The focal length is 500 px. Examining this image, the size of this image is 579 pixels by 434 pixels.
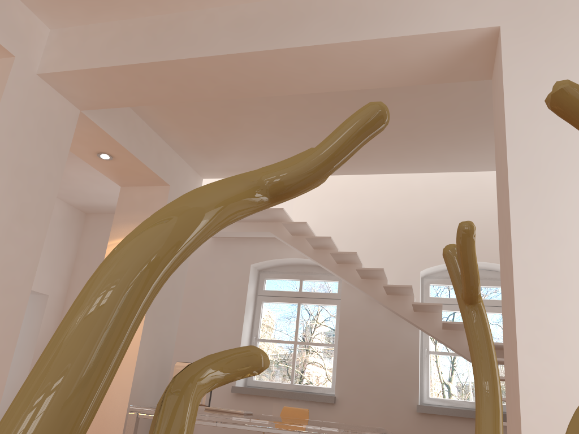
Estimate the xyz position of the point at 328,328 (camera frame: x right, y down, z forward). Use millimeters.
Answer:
(658, 1897, 8517)

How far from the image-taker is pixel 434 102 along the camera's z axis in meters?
4.21

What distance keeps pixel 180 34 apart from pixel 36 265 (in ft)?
6.44

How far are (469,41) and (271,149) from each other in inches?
107

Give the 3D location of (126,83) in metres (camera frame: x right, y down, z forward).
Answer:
(-1.20, -0.98, 3.68)

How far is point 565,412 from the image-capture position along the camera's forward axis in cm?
206

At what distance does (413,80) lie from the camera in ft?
10.8

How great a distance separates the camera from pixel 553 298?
2.22 m

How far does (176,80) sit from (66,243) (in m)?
5.06

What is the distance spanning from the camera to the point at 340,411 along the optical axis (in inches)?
237

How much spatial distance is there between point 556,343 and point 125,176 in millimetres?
4434

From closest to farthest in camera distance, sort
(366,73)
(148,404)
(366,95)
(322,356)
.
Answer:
(366,73), (366,95), (148,404), (322,356)

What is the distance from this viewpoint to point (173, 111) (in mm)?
4773

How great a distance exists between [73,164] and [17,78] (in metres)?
2.83

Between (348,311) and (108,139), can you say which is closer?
(108,139)

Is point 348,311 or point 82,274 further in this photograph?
point 82,274

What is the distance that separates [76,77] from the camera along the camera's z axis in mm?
3658

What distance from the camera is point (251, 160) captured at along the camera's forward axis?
5.63 metres

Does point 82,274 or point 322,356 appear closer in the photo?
point 82,274

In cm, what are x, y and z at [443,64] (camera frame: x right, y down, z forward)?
(95, -95, 312)

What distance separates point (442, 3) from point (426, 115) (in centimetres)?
156

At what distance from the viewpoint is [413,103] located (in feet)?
14.0

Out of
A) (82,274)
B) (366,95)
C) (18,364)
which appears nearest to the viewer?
(366,95)
